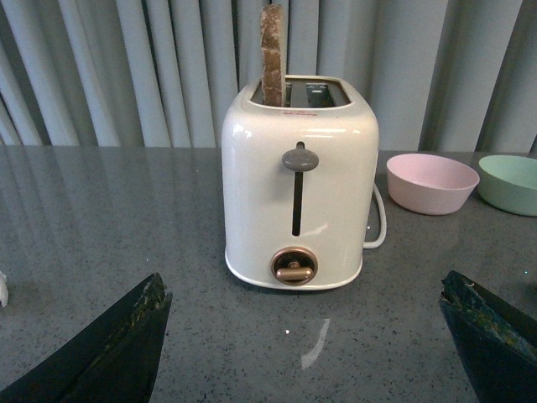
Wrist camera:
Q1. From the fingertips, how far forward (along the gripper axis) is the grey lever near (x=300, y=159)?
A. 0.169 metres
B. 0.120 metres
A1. B.

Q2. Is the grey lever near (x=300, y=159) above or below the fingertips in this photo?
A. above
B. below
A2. A.

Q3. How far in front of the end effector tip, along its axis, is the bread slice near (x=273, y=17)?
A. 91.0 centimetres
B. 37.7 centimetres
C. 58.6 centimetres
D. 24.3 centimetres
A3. D.

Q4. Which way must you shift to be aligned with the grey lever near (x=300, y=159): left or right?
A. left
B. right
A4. B.

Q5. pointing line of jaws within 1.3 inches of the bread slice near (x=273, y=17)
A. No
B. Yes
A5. A.

